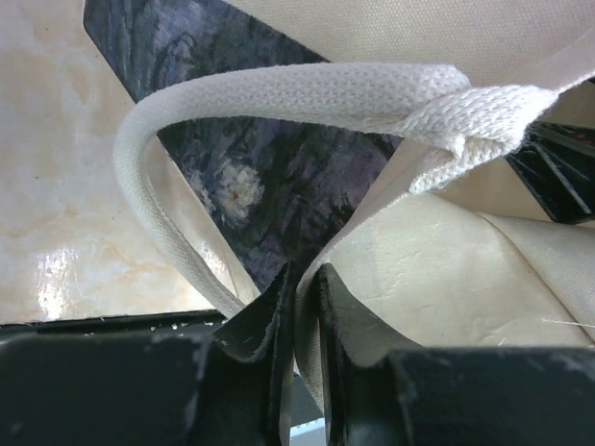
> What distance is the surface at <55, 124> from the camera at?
about 0.212m
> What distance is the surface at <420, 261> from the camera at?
about 0.214m
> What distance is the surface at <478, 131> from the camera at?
about 0.076m
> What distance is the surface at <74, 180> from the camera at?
about 0.223m
